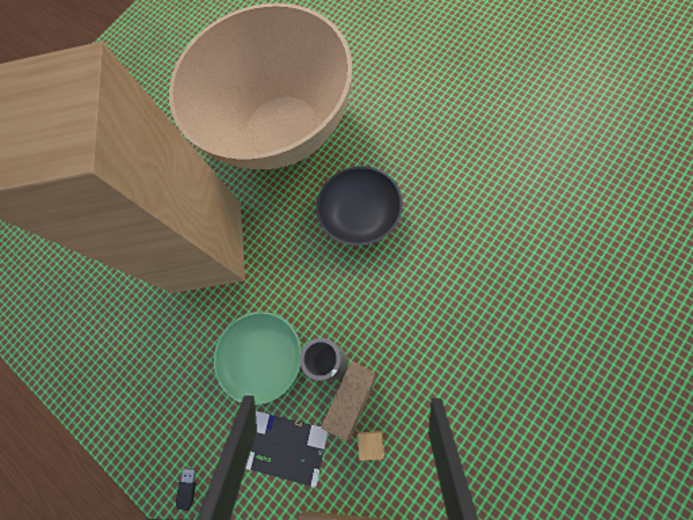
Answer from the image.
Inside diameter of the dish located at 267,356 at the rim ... 8.9 centimeters
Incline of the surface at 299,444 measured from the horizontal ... 0 degrees
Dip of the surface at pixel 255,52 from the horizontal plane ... 60 degrees
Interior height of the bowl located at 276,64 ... 9.0 centimeters
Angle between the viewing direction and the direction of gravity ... 19 degrees
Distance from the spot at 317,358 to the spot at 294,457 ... 9.7 centimeters
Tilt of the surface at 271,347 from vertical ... 90 degrees
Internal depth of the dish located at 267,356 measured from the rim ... 1.3 centimeters
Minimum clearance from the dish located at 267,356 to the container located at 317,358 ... 0.8 centimeters
